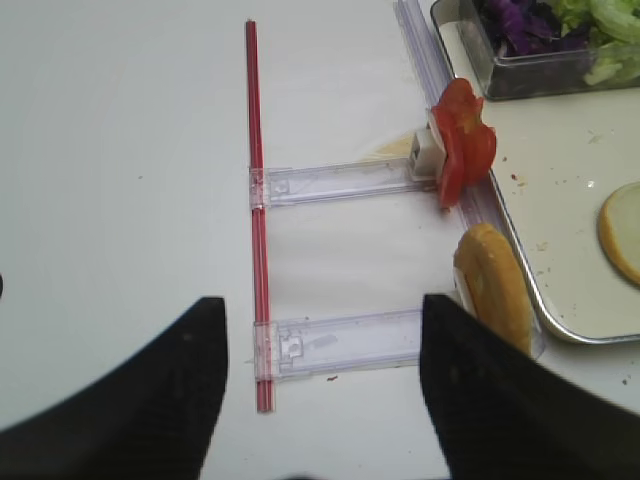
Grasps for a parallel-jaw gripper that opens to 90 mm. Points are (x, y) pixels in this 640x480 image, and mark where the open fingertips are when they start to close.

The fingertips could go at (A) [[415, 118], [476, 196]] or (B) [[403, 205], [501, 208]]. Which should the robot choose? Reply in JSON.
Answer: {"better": "A", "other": "off_balance"}

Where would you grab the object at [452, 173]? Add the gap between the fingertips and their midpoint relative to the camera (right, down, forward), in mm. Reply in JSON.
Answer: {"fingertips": [[390, 147], [500, 145]], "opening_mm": 86, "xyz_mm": [99, -56, 392]}

